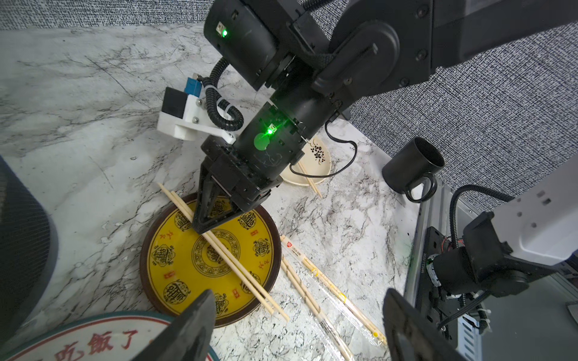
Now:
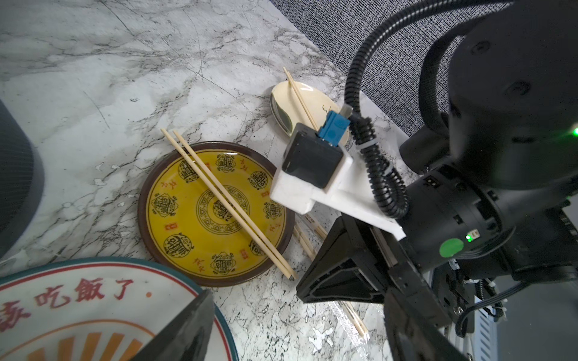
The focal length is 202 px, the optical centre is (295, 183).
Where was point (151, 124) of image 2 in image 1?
[149, 179]
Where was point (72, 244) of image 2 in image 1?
[84, 301]
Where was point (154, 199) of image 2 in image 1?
[154, 252]
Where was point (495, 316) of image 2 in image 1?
[479, 328]
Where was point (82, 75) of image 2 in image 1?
[88, 142]
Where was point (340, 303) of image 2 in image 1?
[326, 331]
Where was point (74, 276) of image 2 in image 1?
[87, 332]
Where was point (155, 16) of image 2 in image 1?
[150, 74]
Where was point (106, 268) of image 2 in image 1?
[114, 322]
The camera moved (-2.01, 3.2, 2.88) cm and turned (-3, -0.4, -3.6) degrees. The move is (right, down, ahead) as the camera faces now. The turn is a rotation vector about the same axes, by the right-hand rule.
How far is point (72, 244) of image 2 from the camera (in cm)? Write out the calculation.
Match in image 1: (84, 301)
Lens distortion: small, but non-square pixels can throw off triangulation
Estimated depth ≈ 15.3 cm
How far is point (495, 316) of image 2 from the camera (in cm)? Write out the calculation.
Match in image 1: (479, 328)
Lens distortion: small, but non-square pixels can throw off triangulation
Estimated depth ≈ 32.1 cm
